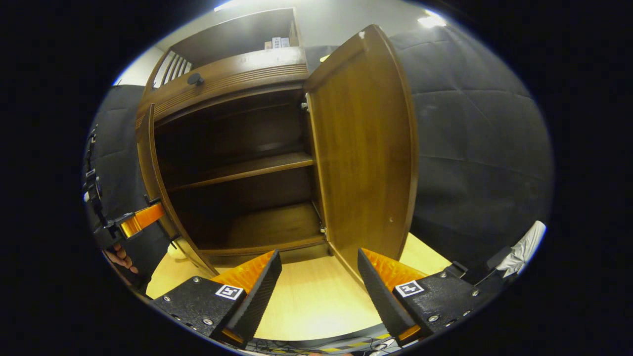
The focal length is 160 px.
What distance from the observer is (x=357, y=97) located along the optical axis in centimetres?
15.8

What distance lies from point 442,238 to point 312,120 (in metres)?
0.818

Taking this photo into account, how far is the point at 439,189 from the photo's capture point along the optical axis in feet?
1.901

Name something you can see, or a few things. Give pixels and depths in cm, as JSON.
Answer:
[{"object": "shoe cabinet", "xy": [232, 74], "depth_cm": 26.0}]

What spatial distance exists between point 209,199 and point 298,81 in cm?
69.0

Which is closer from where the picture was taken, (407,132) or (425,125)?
(407,132)

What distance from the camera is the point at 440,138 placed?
0.537 metres

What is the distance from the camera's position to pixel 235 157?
0.596 m

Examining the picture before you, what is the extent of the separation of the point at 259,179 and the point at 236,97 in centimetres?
43.5

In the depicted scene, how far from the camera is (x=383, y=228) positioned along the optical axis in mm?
176

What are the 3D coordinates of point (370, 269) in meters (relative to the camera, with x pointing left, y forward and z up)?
(-0.040, 0.097, -0.075)

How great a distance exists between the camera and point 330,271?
0.432 m

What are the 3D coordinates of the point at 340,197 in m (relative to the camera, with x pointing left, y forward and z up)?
(-0.044, 0.292, -0.033)

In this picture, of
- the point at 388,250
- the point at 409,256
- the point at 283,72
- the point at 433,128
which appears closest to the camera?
the point at 388,250

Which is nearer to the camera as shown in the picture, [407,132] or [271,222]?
[407,132]

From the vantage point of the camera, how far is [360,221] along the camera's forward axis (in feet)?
0.761

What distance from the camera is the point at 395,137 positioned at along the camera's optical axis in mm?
126

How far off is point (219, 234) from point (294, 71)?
66.5 centimetres
